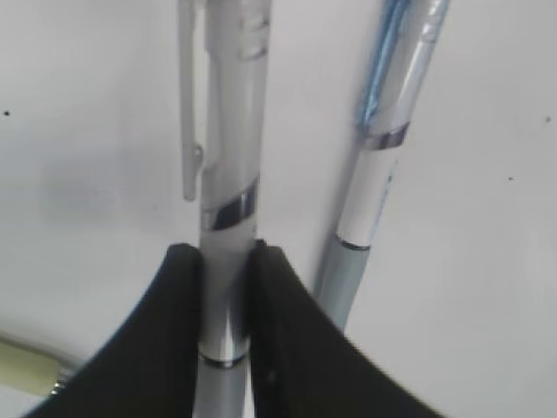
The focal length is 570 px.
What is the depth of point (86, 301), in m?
0.178
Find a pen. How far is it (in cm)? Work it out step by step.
Position in the image: (417, 2)
Endpoints: (360, 116), (406, 130)
Apparent size = sqrt((406 - 360)**2 + (130 - 116)**2) = 48 px
Physical size ~ 1.4 cm
Distance from the camera = focal length * physical size / apparent size = 570 * 1.4 / 48 = 16.6 cm
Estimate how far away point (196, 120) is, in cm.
16.4
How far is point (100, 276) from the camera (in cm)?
17.6
